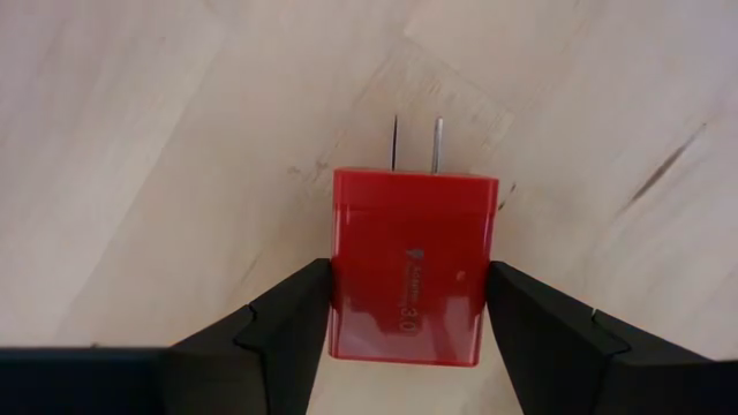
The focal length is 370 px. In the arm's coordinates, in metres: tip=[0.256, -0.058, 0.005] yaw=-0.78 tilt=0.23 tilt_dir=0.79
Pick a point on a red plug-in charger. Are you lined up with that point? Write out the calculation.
Red plug-in charger: pixel (412, 268)
Where the gripper would land: (406, 276)
Error right in the picture ≈ 0.001 m
Error up in the picture ≈ 0.004 m
Picture right, in the arm's axes = (cos(yaw), sin(yaw)) = (cos(-0.78), sin(-0.78)) = (0.711, -0.703)
Picture up, in the arm's axes = (-sin(yaw), cos(yaw)) = (0.703, 0.711)
Move = error right · picture right + error up · picture up = 0.001 · (0.711, -0.703) + 0.004 · (0.703, 0.711) = (0.004, 0.002) m
Target = tip + move = (0.256, -0.058) + (0.004, 0.002) = (0.260, -0.056) m
Distance to move = √(0.004² + 0.002²) = 0.004 m
Lined up (within 0.02 m)? 0.004 < 0.02, so yes
